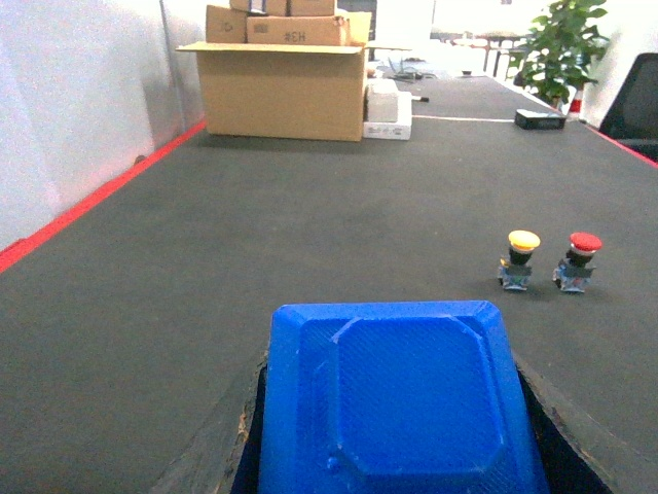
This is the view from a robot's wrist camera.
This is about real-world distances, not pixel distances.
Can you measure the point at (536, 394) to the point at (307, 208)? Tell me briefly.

Somewhere around 763mm.

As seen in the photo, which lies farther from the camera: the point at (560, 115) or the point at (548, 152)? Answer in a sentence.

The point at (560, 115) is farther.

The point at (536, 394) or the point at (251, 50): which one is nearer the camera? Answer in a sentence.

The point at (536, 394) is nearer.

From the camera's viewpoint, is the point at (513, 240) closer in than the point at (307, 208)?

Yes

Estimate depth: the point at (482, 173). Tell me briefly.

1009mm from the camera.

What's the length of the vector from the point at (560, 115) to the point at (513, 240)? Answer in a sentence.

My estimate is 1081mm.

